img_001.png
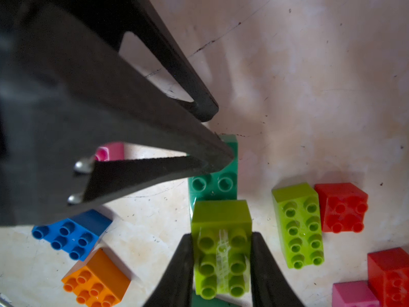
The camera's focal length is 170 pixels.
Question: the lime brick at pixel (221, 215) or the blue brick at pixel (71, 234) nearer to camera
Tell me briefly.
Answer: The lime brick.

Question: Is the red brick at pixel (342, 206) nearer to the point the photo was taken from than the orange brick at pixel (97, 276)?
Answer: yes

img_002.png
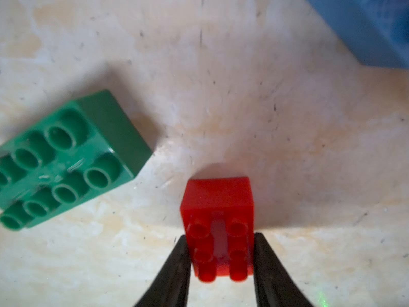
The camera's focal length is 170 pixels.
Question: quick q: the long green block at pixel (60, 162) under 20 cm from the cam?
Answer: yes

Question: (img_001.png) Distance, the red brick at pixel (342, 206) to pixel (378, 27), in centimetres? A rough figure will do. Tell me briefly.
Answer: approx 12 cm

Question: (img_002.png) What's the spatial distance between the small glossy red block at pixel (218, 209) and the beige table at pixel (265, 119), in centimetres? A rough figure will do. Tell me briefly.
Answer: approx 4 cm

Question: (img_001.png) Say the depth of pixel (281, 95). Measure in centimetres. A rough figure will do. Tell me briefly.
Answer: 13 cm or so.

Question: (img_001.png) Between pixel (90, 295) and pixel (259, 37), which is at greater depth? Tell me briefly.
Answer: Pixel (90, 295), I'd say.

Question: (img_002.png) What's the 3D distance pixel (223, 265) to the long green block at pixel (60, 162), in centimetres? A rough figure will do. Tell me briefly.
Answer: They're about 8 cm apart.

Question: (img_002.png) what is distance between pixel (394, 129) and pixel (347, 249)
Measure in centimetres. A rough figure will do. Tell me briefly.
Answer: 8 cm or so.

